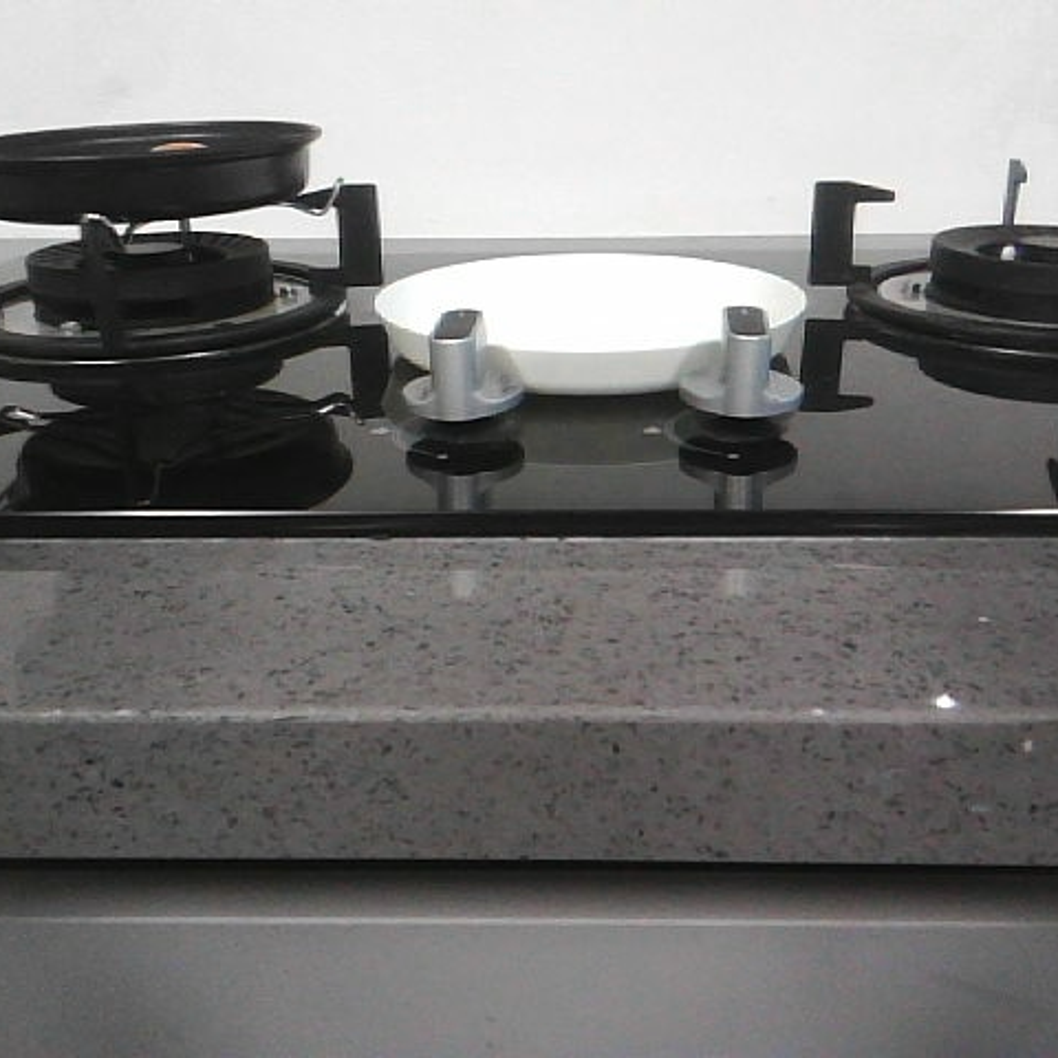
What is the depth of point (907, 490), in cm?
85.0
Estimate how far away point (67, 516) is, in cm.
31.8
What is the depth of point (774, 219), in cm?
77.7
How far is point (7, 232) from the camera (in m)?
0.798
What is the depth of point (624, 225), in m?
0.783
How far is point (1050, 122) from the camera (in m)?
0.753
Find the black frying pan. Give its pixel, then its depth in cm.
(93, 170), 42.9 cm
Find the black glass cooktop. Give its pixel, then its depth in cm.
(538, 389), 39.7 cm
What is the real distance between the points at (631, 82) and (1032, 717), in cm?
62.6
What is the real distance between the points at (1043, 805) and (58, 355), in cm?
40.5
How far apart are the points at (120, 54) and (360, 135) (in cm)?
17.1
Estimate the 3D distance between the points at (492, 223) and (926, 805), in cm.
63.0
